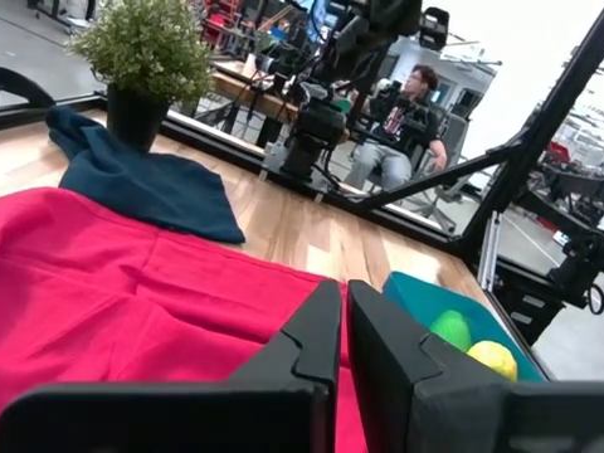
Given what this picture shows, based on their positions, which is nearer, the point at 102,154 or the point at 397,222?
the point at 102,154

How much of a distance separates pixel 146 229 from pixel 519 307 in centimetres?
72.7

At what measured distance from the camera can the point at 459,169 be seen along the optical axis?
2.369 ft

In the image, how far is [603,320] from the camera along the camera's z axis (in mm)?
3794

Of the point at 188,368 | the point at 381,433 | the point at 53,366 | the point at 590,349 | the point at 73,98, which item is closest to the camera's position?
the point at 381,433

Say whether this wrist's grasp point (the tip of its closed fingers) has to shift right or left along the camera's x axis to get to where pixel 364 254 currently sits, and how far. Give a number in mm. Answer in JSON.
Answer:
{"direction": "right", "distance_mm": 82}

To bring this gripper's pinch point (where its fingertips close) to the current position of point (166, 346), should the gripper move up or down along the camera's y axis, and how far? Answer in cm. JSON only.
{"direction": "down", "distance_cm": 6.4}

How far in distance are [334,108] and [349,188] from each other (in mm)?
185

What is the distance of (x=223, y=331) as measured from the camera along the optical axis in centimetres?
33.6

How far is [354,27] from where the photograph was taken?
1.914ft

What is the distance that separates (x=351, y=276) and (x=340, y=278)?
0.082 ft

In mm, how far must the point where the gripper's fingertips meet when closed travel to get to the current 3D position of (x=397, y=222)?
686

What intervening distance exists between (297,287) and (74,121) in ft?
1.175

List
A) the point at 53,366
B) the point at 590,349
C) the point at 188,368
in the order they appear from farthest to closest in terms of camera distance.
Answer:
1. the point at 590,349
2. the point at 188,368
3. the point at 53,366

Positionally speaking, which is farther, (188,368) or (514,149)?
(514,149)

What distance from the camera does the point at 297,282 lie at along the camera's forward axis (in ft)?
1.524

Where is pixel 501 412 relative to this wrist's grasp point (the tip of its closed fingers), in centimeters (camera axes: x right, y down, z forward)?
(0.5, -0.3, -7.3)

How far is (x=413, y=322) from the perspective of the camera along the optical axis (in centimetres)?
7.9

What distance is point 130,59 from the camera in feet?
1.662

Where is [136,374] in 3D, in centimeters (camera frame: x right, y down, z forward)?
(-10.7, 9.6, 26.5)

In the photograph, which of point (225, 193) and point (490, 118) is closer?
point (225, 193)

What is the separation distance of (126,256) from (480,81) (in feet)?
14.408

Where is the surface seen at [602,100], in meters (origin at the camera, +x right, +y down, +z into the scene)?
(3.257, -1.372, 4.304)

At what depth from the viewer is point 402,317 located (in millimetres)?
81

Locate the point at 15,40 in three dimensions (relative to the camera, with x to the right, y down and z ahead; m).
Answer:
(-2.688, -1.745, 3.881)

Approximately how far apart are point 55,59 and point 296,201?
4.227 metres

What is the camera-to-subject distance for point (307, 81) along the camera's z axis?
722 mm
